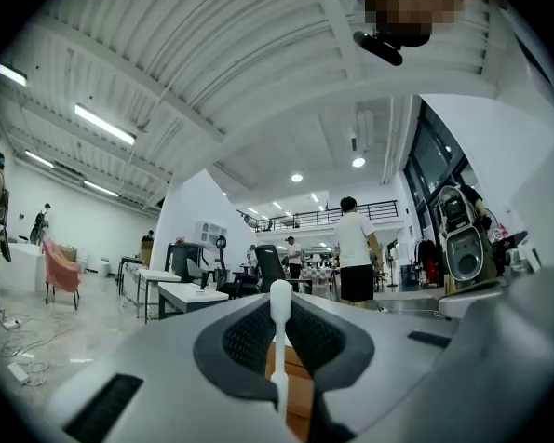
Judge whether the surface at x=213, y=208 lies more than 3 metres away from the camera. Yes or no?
Yes
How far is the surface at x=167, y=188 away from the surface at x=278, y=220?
Around 6.39 metres, point to point.
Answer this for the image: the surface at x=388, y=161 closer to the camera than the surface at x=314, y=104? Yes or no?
No
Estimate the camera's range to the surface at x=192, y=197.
Depth: 3.72 metres.
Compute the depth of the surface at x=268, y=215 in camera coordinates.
About 9.21 metres from the camera.
